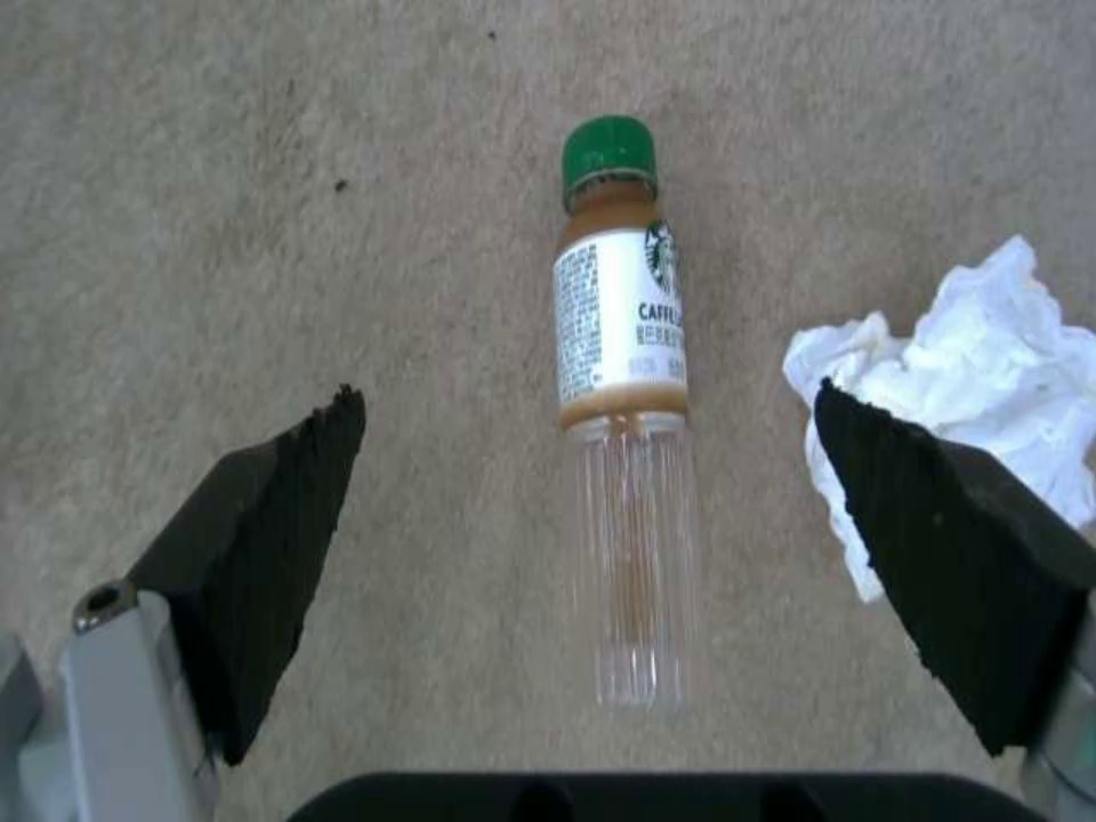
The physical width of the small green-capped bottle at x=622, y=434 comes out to five centimetres.
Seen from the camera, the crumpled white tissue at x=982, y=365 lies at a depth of twenty-one centimetres.
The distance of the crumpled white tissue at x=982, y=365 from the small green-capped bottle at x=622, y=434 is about thirteen centimetres.
